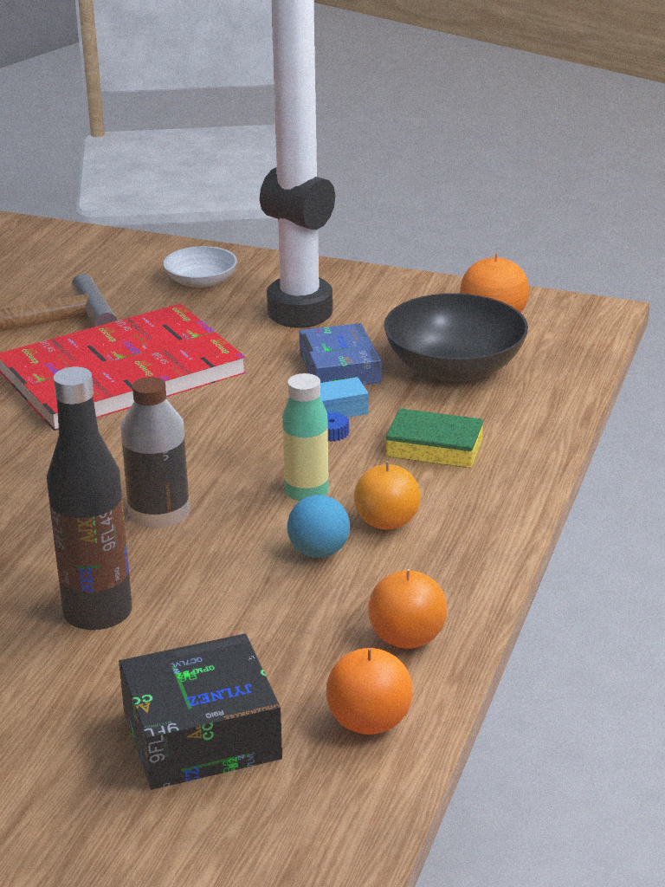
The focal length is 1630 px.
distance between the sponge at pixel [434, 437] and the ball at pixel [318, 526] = 0.21 meters
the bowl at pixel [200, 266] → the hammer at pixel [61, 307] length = 0.20 meters
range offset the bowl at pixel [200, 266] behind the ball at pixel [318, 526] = 0.55 meters
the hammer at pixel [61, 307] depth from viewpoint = 1.87 meters
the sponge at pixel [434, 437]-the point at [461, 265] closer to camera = the sponge at pixel [434, 437]
